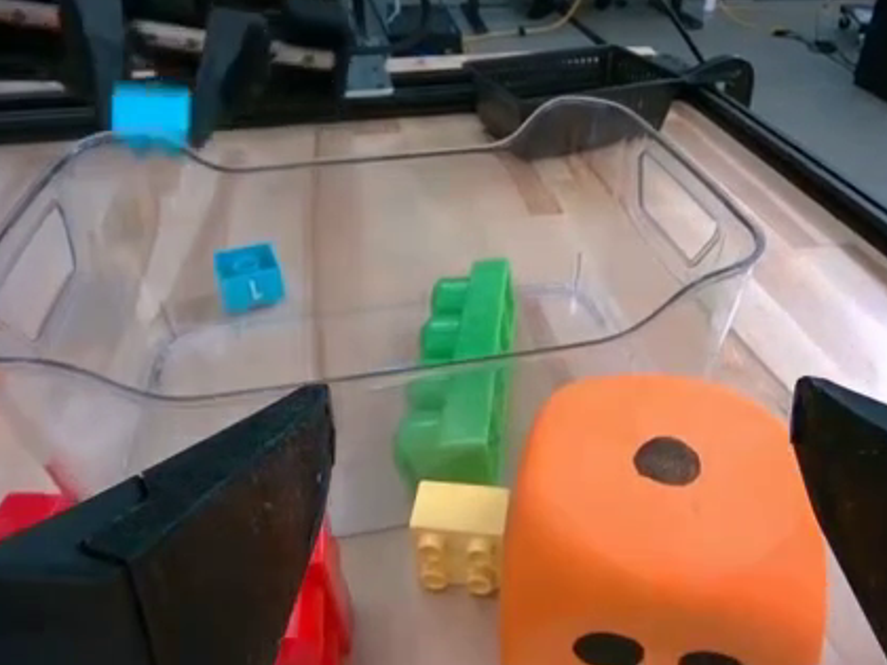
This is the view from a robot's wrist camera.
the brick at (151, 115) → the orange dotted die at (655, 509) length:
0.283 metres.
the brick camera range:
0.314 metres.
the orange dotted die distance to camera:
0.172 metres.
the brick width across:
0.035 metres.
